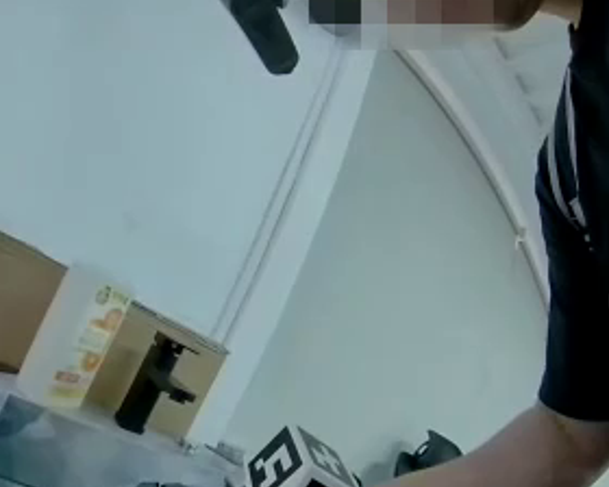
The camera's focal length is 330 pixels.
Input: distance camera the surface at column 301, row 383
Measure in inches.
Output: 42.5
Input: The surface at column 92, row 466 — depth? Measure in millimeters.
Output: 325
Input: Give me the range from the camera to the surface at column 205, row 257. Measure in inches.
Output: 26.3
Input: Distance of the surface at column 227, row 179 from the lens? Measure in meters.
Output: 0.729
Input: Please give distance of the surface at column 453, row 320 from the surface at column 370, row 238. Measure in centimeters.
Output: 80.3
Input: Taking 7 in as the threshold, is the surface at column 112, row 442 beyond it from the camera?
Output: Yes
